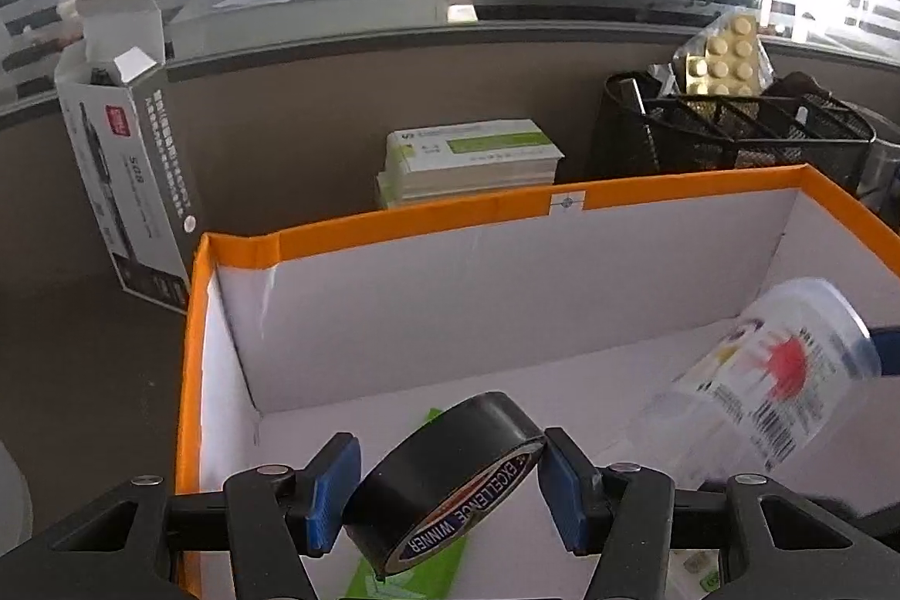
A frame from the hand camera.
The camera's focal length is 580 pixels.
Q: Can u tell how long the black tape roll is
In centimeters, please. No need to be exact.
A: about 5 cm
Q: closer one? the black tape roll / the orange-rimmed white box
A: the black tape roll
Q: How far is the black tape roll at (423, 497) from the orange-rimmed white box at (569, 298), in centimeters? No need to be exact.
A: about 17 cm
